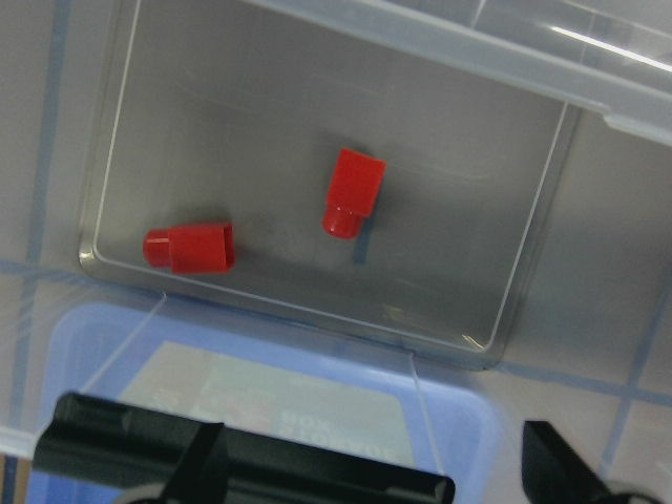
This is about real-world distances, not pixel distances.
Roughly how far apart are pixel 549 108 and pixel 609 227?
4.00 inches

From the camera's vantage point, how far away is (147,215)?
35.4cm

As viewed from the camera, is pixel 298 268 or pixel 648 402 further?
pixel 648 402

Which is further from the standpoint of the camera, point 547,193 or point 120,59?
point 547,193

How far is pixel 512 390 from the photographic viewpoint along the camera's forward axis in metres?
0.387

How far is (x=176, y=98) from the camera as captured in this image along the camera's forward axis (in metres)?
0.341

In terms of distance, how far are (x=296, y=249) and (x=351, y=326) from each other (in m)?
0.072

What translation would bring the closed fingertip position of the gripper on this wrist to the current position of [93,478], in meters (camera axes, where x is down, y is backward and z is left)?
(0.035, -0.039, 0.113)

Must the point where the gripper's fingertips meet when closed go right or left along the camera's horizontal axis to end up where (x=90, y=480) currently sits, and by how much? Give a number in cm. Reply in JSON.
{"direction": "left", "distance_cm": 11.5}

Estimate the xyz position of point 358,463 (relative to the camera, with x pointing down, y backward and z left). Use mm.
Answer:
(92, -211, -8)

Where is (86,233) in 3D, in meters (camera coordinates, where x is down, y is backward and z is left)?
(-0.013, -0.355, 0.186)

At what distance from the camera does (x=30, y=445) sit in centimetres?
20.0

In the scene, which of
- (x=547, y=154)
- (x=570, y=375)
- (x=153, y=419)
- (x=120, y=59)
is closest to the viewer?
(x=153, y=419)

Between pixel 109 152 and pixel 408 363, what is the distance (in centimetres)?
26.8

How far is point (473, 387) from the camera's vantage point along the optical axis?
379mm

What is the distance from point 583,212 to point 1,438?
37.9 cm

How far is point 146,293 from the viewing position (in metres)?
0.362

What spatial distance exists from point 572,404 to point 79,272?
397mm

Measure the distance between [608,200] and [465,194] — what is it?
0.357 feet

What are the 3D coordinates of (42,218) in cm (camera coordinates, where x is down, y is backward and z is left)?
(-2.4, -35.2, 21.6)

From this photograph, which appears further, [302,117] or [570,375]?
[570,375]

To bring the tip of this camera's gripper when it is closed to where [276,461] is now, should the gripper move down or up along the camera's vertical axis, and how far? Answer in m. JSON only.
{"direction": "down", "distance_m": 0.031}

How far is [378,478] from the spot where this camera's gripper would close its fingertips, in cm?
6.5

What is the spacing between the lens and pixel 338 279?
36.8cm

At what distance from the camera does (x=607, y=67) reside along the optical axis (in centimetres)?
34.4

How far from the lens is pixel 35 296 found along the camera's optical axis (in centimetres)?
36.0

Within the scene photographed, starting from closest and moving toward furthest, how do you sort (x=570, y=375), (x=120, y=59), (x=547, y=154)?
(x=120, y=59)
(x=547, y=154)
(x=570, y=375)
